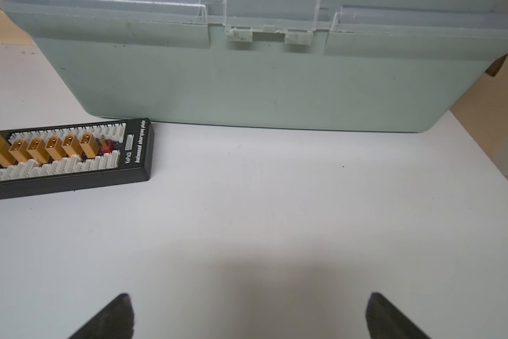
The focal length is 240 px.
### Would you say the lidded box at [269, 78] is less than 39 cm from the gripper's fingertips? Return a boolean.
true

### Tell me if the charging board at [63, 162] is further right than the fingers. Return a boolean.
false

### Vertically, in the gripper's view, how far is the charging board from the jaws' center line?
0.6 cm up

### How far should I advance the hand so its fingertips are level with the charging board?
12.7 cm

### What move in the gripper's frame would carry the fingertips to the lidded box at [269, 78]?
1.6 cm right, 6.8 cm up and 15.6 cm forward

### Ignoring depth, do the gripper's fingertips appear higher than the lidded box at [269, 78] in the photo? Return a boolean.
false

